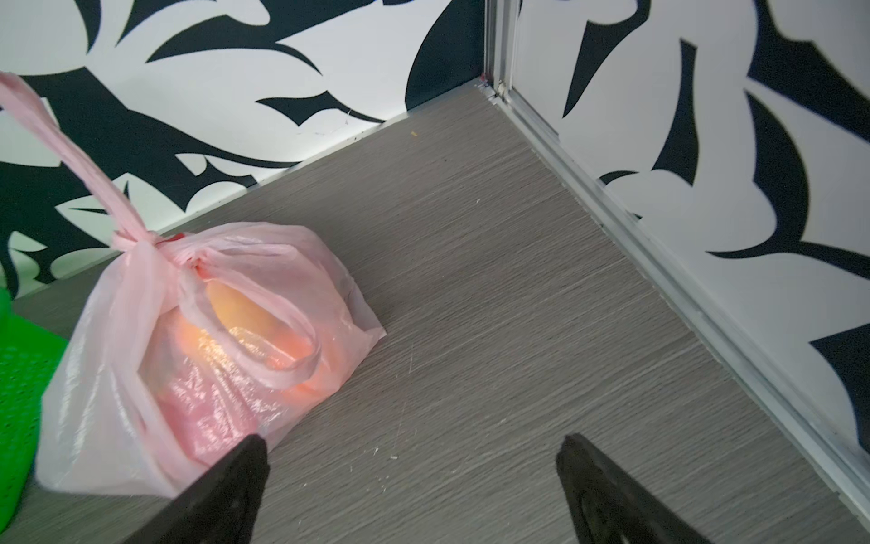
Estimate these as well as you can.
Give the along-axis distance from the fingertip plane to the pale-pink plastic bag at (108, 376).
0.097m
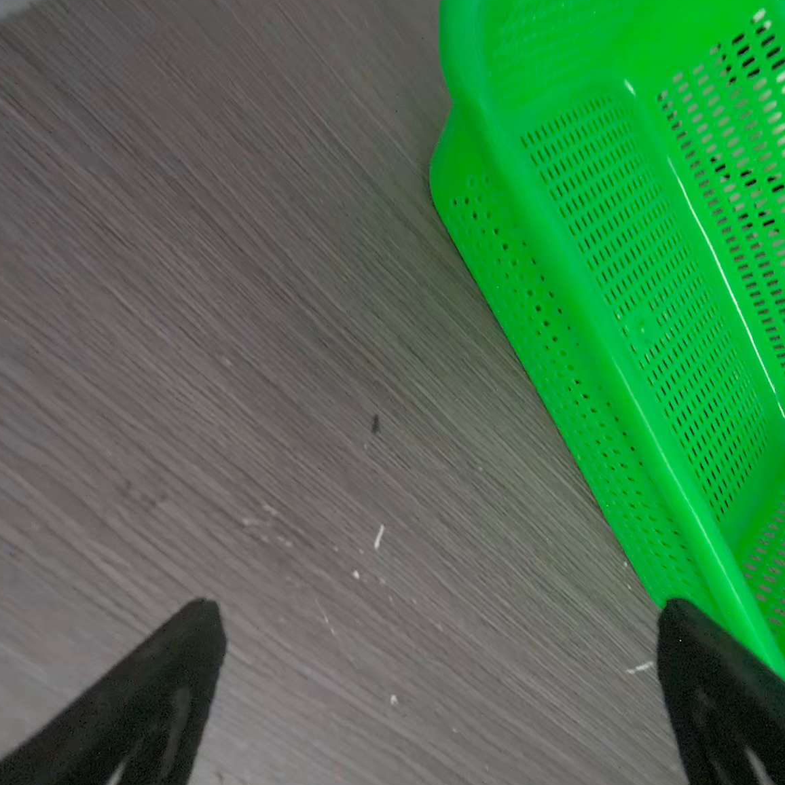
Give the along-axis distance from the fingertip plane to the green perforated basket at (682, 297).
0.259m
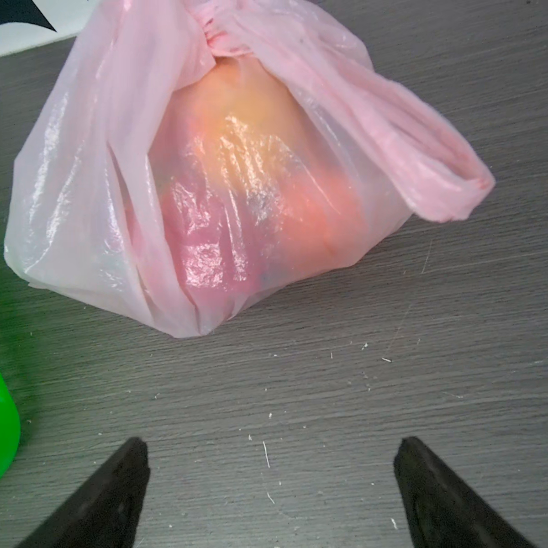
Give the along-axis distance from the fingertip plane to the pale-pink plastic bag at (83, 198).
0.092m
